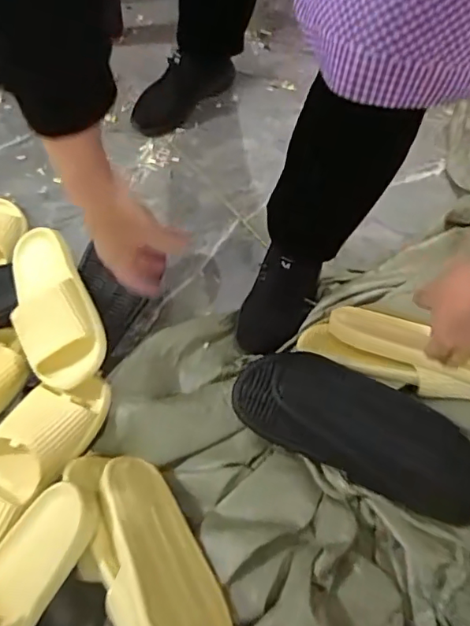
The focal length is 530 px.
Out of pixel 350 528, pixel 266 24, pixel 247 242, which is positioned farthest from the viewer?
pixel 266 24

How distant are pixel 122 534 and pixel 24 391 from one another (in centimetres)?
27.2

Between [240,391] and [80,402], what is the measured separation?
0.687 feet

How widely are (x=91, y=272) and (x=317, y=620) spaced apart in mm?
511

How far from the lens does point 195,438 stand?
0.708 metres

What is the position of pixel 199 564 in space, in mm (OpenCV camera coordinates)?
(-39, 278, 614)

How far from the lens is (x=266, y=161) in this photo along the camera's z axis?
1.036 meters

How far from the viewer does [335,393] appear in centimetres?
68.9

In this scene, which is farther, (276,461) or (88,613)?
(276,461)

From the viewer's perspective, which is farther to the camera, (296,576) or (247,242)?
(247,242)

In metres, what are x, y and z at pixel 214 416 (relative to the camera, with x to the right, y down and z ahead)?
(-0.027, 0.137, 0.719)

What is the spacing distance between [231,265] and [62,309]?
0.968ft

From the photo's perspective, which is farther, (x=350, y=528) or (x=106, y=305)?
(x=106, y=305)

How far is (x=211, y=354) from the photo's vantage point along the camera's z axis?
2.557 ft

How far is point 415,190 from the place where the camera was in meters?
1.070

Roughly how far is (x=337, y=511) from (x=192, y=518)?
0.177 metres

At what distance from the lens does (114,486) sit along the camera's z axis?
61.6cm

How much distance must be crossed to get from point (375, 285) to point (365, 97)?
33.9 cm

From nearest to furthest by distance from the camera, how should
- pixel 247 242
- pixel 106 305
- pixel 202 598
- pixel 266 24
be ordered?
pixel 202 598, pixel 106 305, pixel 247 242, pixel 266 24

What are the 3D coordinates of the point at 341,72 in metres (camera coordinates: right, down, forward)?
(0.103, -0.233, 0.490)

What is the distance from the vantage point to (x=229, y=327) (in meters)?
0.818

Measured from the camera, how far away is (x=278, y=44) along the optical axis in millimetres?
1179

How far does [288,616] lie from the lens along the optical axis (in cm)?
59.8
